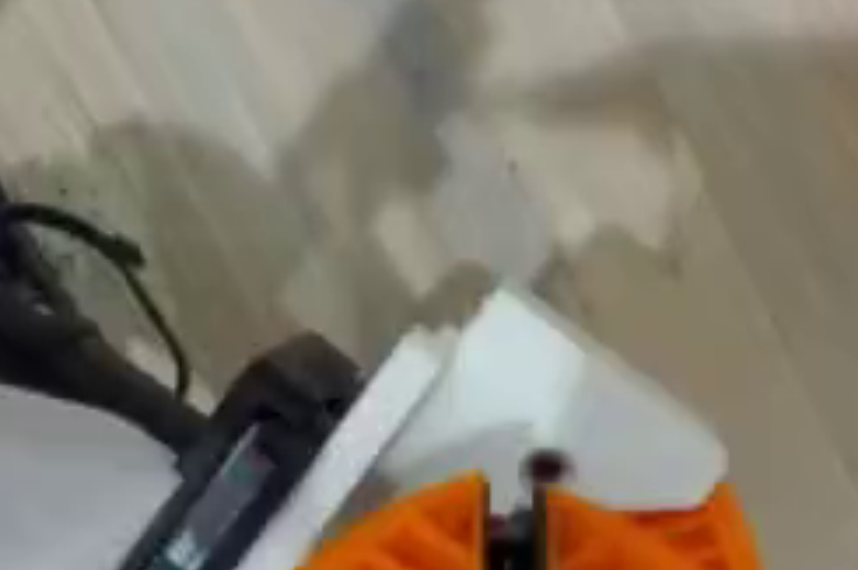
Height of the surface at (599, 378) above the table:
0.172 metres
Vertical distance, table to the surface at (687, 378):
0.000 metres
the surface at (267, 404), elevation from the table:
0.188 metres
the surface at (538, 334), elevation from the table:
0.174 metres
